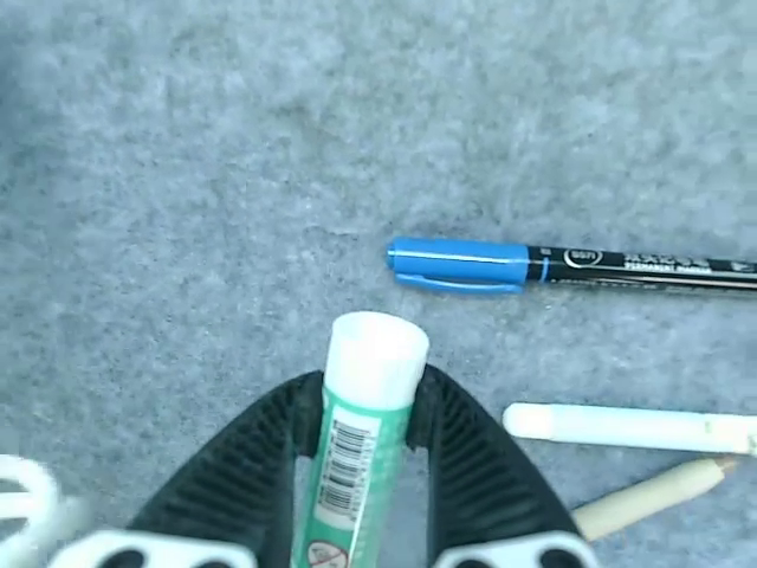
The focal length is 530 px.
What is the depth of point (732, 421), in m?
0.165
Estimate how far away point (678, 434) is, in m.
0.166
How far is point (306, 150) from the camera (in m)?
0.152
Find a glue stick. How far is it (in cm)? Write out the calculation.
Location: (375, 346)
Opposite edges: (320, 436), (401, 453)
Size in pixels = √((401 − 320)² + (453 − 436)²) = 83 px
Actual size ≈ 1.9 cm
Distance = focal length × actual size ÷ size in pixels = 530 × 1.9 ÷ 83 = 12.1 cm
